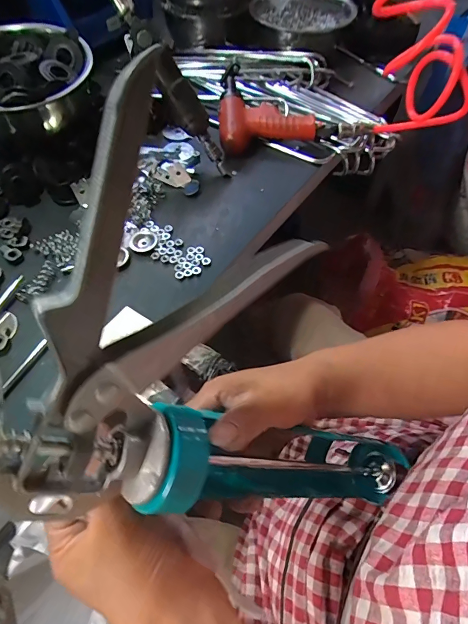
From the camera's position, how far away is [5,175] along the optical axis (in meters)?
0.49

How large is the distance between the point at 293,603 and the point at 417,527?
0.562ft

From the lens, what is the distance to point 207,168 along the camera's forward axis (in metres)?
0.54

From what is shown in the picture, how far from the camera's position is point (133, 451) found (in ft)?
0.61

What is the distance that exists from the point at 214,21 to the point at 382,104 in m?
0.37

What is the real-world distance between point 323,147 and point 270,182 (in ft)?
0.38

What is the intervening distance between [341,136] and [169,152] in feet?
0.85

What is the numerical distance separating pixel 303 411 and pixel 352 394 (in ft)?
0.20

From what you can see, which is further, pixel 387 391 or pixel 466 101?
pixel 466 101

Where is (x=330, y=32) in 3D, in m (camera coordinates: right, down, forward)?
(0.199, -0.575, 0.769)

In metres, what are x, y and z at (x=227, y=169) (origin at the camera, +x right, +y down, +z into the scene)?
(-0.009, -0.207, 0.543)

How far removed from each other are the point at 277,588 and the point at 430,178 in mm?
1243

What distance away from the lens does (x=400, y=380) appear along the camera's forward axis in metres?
0.31

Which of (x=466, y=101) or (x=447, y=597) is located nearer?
(x=447, y=597)

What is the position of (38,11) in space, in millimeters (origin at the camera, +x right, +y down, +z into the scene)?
(-334, -515, 641)

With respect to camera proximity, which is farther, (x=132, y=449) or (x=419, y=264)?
(x=419, y=264)

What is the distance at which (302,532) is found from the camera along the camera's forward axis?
1.149 ft

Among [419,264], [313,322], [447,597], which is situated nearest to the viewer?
[447,597]

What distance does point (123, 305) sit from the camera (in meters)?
0.42

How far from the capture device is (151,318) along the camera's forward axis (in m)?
0.40

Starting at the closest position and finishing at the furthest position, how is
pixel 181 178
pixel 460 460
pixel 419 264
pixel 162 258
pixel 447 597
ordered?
1. pixel 447 597
2. pixel 460 460
3. pixel 162 258
4. pixel 181 178
5. pixel 419 264

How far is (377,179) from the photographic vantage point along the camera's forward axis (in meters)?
1.23

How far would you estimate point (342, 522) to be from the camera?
33.2cm
